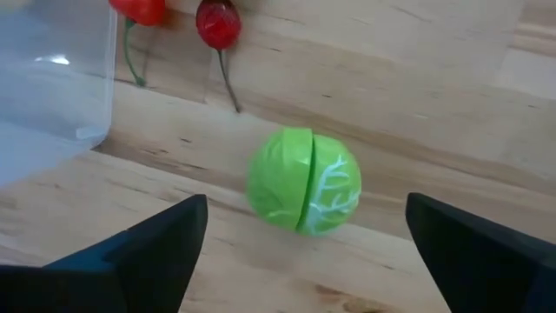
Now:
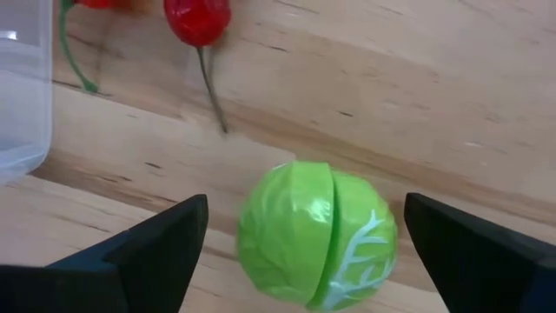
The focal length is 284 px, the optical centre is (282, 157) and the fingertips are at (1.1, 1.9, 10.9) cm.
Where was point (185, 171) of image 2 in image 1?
[208, 143]
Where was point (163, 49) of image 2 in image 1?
[193, 53]
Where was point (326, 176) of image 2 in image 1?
[308, 135]
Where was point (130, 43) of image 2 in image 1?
[170, 49]
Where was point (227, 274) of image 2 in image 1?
[239, 225]
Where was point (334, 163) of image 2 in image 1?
[319, 132]
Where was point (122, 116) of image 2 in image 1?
[162, 103]
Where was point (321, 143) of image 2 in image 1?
[309, 118]
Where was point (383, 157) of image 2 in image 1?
[356, 128]
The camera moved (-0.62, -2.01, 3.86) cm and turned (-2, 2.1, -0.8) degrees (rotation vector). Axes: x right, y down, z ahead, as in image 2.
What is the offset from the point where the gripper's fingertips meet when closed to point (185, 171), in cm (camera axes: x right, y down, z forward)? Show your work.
Same point in image 1: (208, 143)
Lens distortion: small
Corrected for the turn = (208, 143) rotated by (2, -2.1, 0.8) degrees = (197, 132)
Shift in y = 132 − 171 = -39 px
Pixels from centre = 132 − 157 = -25 px
Depth = (focal length × move down − pixels from centre × move ahead) / shift = (284 × (-2.01) − (-25) × 3.86) / (-39) = (-570.84 − (-96.5)) / (-39) = -474.34 / (-39) = 12.2 cm
Right of the camera = (x − centre x) × depth / focal length = (185 − 282) × 12.2 / 284 = -4.2 cm
Down from the camera = (y − centre y) × depth / focal length = (171 − 157) × 12.2 / 284 = 0.6 cm
From the fingertips = (right, down, depth) − fingertips = (-4.2, 0.6, 12.2) − (1.1, 1.9, 10.9) = (-5.3, -1.3, 1.3) cm
If I closed now, would that point be between the fingertips? no
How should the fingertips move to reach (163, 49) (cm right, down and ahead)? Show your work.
Same point in image 1: (193, 53)
Lens distortion: small
Corrected for the turn = (193, 53) rotated by (2, -2.1, 0.8) degrees = (182, 39)
Shift in x = 182 − 163 = 19 px
Pixels from centre = 182 − 282 = -100 px
Depth = (focal length × move right − pixels from centre × move ahead) / shift = (284 × (-0.62) − (-100) × 3.86) / 19 = (-176.08 − (-386)) / 19 = 209.92 / 19 = 11.0 cm
Right of the camera = (x − centre x) × depth / focal length = (163 − 282) × 11.0 / 284 = -4.6 cm
Down from the camera = (y − centre y) × depth / focal length = (49 − 157) × 11.0 / 284 = -4.2 cm
From the fingertips = (right, down, depth) − fingertips = (-4.6, -4.2, 11.0) − (1.1, 1.9, 10.9) = (-5.7, -6.1, 0.1) cm
If I closed now, would that point be between the fingertips? no
